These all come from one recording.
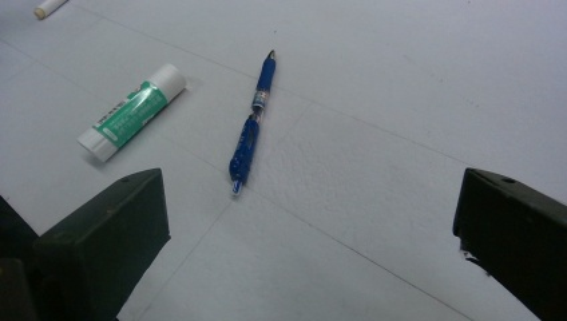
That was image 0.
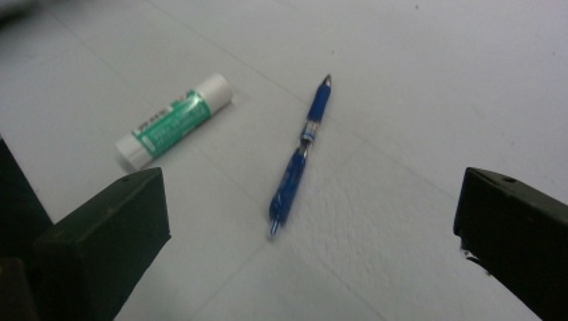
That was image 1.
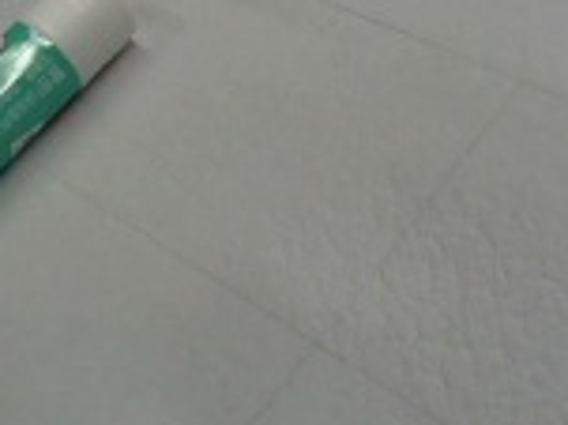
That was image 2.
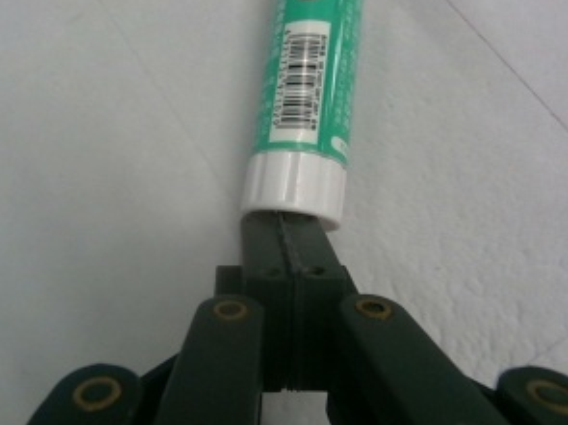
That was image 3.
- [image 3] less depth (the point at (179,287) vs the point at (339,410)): The point at (339,410).
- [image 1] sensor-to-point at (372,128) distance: 23 cm.
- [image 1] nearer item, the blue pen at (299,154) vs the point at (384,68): The blue pen at (299,154).
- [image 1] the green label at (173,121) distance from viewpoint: 22 cm.
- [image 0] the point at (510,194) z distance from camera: 7 cm.
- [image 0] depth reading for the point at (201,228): 19 cm.
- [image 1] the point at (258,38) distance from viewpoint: 30 cm.
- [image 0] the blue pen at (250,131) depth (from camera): 22 cm.
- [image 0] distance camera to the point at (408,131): 22 cm.
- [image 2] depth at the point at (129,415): 19 cm.
